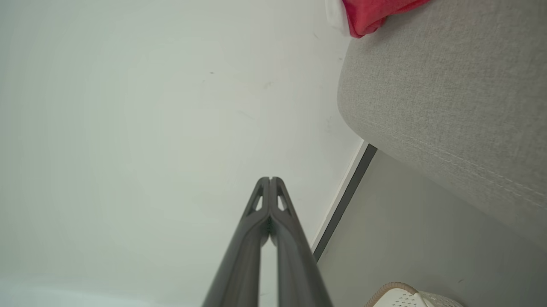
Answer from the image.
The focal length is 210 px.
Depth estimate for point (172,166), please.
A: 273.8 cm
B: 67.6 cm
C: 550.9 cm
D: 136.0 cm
B

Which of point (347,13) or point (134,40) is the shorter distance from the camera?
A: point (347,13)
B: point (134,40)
A

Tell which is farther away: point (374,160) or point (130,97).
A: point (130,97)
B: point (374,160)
B

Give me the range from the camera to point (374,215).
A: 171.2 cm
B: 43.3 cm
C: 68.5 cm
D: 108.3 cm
C

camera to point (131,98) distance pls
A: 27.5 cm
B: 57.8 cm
B

